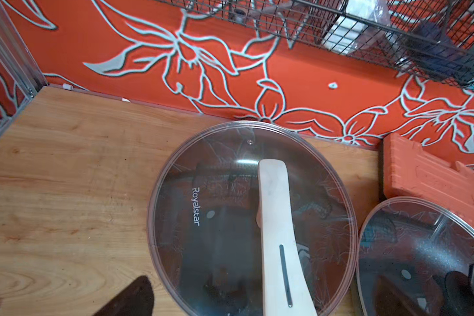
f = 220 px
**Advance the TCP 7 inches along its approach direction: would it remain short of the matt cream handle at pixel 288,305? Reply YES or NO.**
NO.

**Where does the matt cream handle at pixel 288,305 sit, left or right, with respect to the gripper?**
right

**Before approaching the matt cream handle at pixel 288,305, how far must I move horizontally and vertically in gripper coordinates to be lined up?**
Right by 1.1 inches, then down by 5.2 inches.

